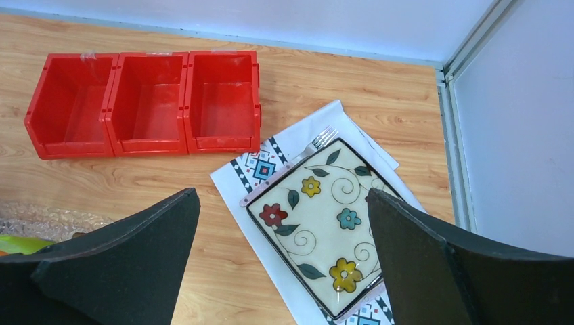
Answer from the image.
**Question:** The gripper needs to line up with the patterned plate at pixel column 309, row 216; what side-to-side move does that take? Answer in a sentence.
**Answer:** Relative to the jaws, the side-to-side position of the patterned plate at pixel column 309, row 216 is 4.7 cm to the right.

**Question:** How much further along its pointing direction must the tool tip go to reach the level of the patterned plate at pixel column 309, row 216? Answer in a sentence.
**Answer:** Counting only the direction the gripper points, the patterned plate at pixel column 309, row 216 is ahead of the jaw tips by 15.0 cm.

